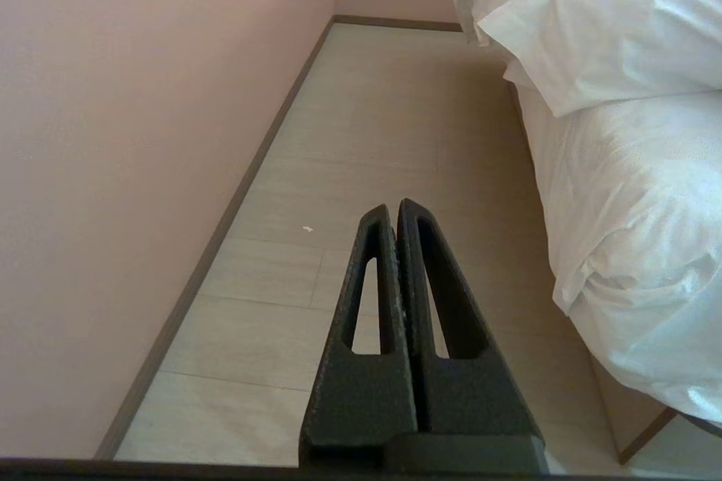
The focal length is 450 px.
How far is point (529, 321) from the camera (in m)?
0.987
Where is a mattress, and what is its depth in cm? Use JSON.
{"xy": [666, 170], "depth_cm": 46.6}
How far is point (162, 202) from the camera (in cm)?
81.9
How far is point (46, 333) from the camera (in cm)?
57.7
